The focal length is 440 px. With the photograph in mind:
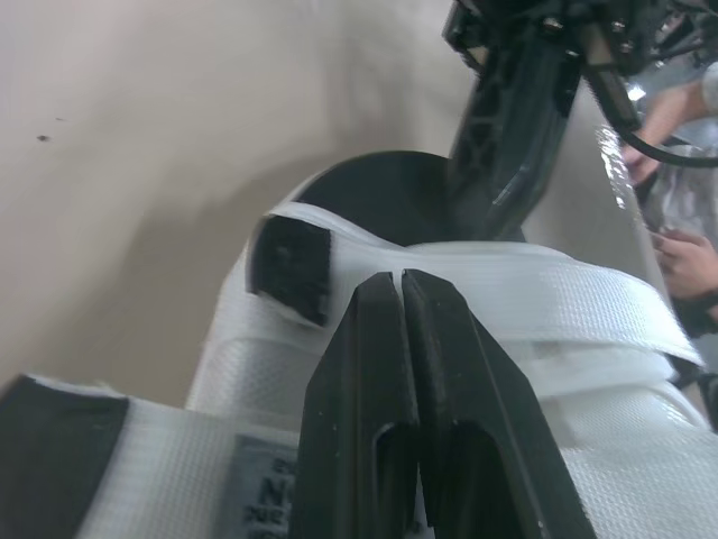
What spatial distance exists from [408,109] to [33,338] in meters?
0.18

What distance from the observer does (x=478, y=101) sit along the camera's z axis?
0.450 feet

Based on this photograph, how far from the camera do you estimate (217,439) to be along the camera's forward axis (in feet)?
0.24

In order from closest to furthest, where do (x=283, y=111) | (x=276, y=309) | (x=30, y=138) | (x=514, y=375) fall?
(x=514, y=375)
(x=276, y=309)
(x=30, y=138)
(x=283, y=111)

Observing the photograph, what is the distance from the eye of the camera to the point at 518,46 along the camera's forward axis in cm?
13.3

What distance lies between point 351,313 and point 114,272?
0.08 m

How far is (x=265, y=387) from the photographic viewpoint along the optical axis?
0.09 m

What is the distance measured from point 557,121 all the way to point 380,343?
10.4 centimetres

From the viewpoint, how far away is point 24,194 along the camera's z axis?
119 millimetres

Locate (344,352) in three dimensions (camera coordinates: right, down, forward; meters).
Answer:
(-0.003, 0.013, 0.068)

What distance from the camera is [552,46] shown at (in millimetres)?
132

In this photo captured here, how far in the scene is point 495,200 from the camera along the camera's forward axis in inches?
5.07

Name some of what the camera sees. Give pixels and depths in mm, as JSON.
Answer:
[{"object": "white strap", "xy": [585, 294], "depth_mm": 107}]

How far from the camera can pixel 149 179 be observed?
0.14m

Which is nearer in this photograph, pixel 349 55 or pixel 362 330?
pixel 362 330

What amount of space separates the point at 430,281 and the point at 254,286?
1.43 inches

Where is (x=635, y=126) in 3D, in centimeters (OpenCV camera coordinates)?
(10.3, -5.3, 16.5)

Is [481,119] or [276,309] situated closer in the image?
[276,309]
